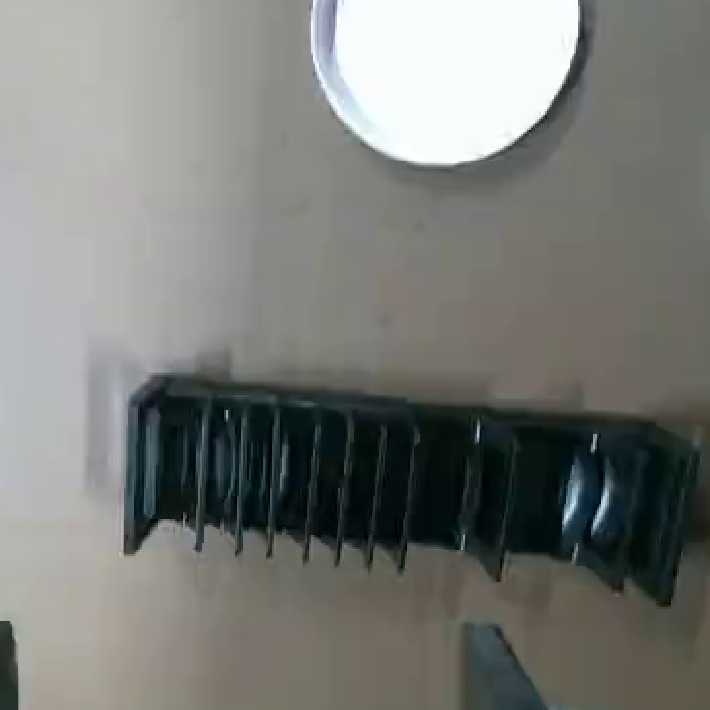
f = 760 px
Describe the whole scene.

A long dark rack with upright dividers lies across a plain beige-grey surface, with a few shiny curved items in its slots. A bright white round dish sits above it, partly cut off by the top edge. Dark shapes, possibly gripper parts, poke in along the bottom edge.

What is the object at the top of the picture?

A round white dish or plate

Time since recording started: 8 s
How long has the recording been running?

8 seconds

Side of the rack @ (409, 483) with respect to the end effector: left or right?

right

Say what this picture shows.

A dark slotted rack and a bright white round dish rest on a plain beige-grey surface.

